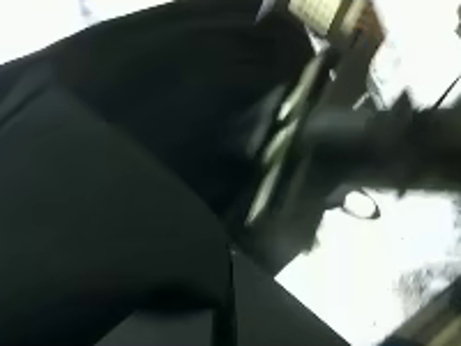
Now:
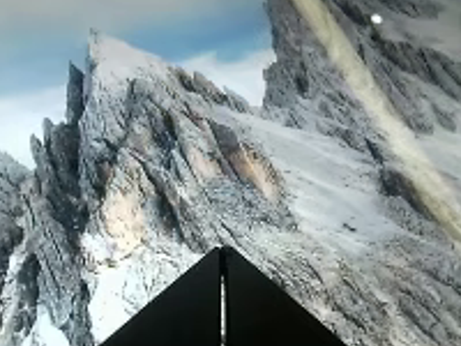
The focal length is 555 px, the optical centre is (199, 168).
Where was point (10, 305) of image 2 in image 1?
out of view
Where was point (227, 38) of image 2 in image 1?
out of view
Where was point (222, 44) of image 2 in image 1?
out of view
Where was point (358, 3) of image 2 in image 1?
out of view
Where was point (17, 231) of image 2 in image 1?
out of view
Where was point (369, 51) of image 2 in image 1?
out of view
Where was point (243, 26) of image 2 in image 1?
out of view
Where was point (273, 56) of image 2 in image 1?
out of view
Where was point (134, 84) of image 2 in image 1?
out of view
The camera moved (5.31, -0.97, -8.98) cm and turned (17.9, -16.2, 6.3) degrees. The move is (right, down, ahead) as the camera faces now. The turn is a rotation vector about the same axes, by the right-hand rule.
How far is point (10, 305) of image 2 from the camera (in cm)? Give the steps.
In image 1: out of view, so can't triangulate
Depth by eye ≈ 49.5 cm
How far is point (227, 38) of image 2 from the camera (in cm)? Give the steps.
In image 1: out of view, so can't triangulate
Depth by eye ≈ 67.5 cm
